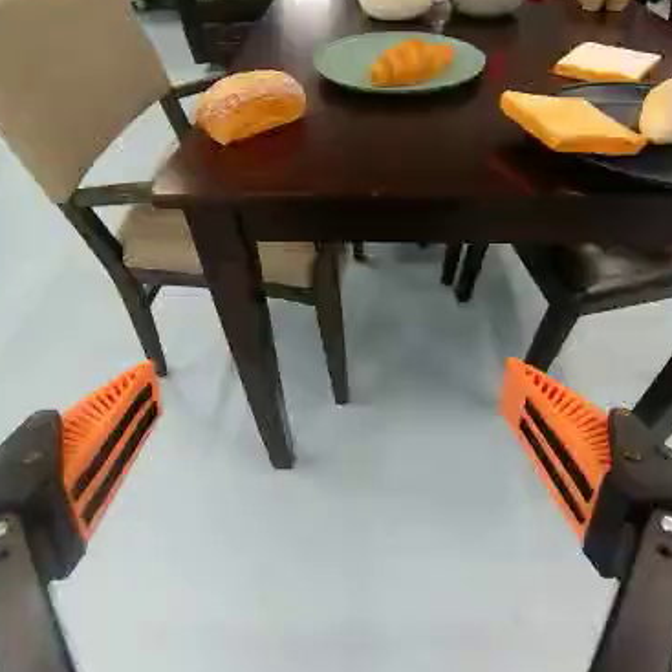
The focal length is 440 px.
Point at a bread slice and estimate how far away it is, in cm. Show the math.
Location: (566, 123)
Edges: (513, 119), (631, 130)
Span in the image = √((631 − 513)² + (130 − 119)²) = 119 px
Physical span ≈ 11.9 cm
Distance from the camera = focal length × physical span / span in the image = 440 × 11.9 / 119 = 44.0 cm
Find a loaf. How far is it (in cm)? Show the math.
Location: (249, 103)
Edges: (197, 119), (300, 85)
Span in the image = √((300 − 197)² + (119 − 85)²) = 108 px
Physical span ≈ 13.0 cm
Distance from the camera = focal length × physical span / span in the image = 440 × 13.0 / 108 = 53.0 cm
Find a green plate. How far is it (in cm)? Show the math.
Location: (343, 59)
Edges: (315, 62), (484, 62)
Span in the image = 484 − 315 = 169 px
Physical span ≈ 24.7 cm
Distance from the camera = focal length × physical span / span in the image = 440 × 24.7 / 169 = 64.3 cm
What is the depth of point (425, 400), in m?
1.064
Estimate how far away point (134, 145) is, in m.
2.026
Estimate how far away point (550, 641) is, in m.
0.742
